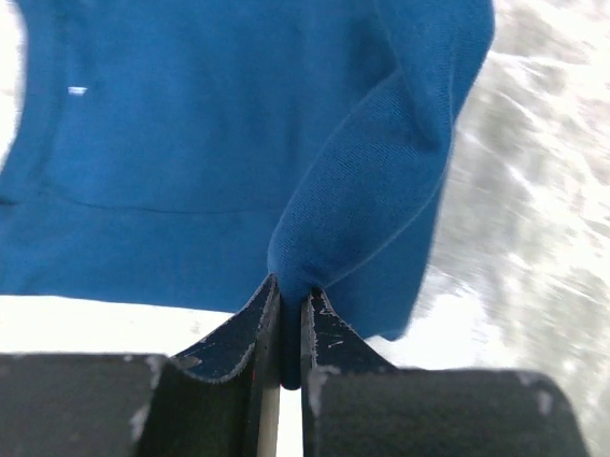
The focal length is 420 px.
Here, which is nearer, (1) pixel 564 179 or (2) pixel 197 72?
(1) pixel 564 179

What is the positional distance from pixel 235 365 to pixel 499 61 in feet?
0.772

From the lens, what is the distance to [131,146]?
10.15 inches

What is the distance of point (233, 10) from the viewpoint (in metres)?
0.252

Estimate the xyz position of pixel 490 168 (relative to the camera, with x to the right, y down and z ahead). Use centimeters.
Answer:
(10.4, -3.4, 23.5)

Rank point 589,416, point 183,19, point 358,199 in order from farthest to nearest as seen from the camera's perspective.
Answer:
point 183,19, point 589,416, point 358,199

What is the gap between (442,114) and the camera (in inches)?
5.61

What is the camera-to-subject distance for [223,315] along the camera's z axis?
25.2cm

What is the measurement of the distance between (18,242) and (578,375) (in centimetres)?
34.1

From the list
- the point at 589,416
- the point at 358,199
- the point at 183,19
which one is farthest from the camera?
the point at 183,19

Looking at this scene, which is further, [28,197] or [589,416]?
[28,197]

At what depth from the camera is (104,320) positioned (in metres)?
0.262

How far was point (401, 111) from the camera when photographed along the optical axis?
0.475 ft

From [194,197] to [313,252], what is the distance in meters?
0.134

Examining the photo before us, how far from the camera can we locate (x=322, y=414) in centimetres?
3.1

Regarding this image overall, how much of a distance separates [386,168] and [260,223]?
0.118 meters

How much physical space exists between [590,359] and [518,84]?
15.9 cm

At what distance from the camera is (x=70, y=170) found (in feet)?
0.865

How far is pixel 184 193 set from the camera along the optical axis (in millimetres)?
253

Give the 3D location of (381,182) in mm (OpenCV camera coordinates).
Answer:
(26, -16, 142)

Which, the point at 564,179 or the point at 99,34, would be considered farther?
the point at 99,34

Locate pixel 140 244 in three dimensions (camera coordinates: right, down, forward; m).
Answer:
(-0.099, 0.010, 0.255)

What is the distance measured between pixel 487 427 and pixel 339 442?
0.036 ft
